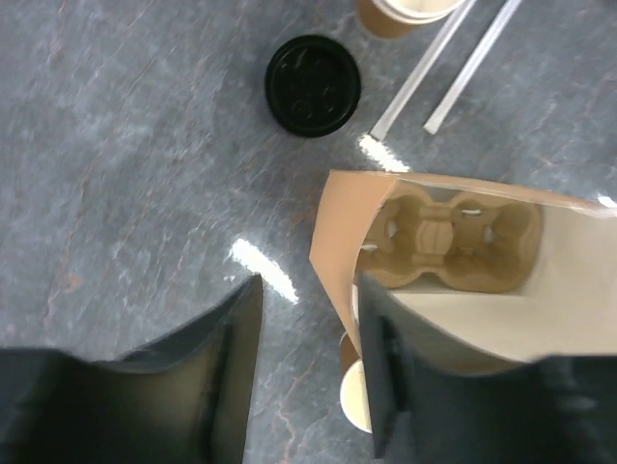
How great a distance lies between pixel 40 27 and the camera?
345mm

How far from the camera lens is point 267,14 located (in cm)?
36.1

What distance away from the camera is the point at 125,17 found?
35.0 cm

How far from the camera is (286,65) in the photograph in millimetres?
347

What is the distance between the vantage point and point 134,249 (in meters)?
0.39

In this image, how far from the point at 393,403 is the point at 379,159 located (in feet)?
1.12

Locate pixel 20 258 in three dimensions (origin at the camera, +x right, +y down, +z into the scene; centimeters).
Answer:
(-28.9, 2.7, 38.0)

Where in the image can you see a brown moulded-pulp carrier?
(448,237)

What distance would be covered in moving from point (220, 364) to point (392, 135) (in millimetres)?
358

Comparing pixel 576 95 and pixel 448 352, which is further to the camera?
pixel 576 95

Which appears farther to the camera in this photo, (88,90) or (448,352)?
(88,90)

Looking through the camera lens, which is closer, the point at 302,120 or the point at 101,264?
the point at 302,120

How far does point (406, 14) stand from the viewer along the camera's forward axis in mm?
277

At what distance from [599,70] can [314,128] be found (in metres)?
0.32

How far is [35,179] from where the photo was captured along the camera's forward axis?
368 mm

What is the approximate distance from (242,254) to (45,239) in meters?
0.20

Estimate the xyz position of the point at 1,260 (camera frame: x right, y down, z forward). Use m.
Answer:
(-0.307, 0.028, 0.379)

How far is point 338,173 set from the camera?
377 mm
